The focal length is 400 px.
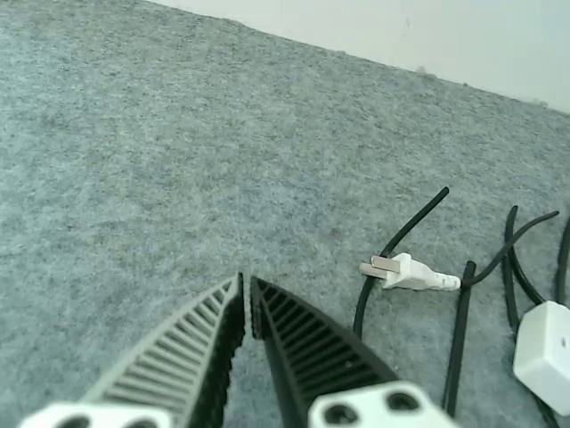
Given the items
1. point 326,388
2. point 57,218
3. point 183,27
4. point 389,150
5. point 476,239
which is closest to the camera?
point 326,388

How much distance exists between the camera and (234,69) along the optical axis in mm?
336

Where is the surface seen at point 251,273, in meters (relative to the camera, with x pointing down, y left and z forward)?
(0.031, 0.017, 0.210)

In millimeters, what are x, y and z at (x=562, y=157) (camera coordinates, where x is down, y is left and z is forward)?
(-50, -242, 349)

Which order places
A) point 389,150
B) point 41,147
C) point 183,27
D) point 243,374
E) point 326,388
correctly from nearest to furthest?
point 326,388, point 243,374, point 41,147, point 389,150, point 183,27

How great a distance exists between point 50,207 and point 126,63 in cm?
14.9

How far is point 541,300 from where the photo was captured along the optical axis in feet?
0.759

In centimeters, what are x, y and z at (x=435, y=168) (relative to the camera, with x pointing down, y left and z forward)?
(-3.5, -11.3, 30.2)

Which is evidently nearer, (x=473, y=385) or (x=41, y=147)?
(x=473, y=385)

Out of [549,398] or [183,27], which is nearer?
[549,398]

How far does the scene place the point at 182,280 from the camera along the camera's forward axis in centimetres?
20.0

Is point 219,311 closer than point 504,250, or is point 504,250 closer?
point 219,311

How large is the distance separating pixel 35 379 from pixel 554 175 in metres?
0.374

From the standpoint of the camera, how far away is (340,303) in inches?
8.25

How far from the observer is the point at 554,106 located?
406 millimetres

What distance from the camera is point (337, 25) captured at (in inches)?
14.98

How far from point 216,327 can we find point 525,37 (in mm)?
401

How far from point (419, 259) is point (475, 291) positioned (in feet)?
0.116

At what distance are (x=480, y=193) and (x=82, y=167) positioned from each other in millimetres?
267

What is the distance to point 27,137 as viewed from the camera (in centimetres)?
24.0

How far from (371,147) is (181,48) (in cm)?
18.0

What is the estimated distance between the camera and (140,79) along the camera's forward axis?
0.984 feet

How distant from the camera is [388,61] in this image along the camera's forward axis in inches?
15.64
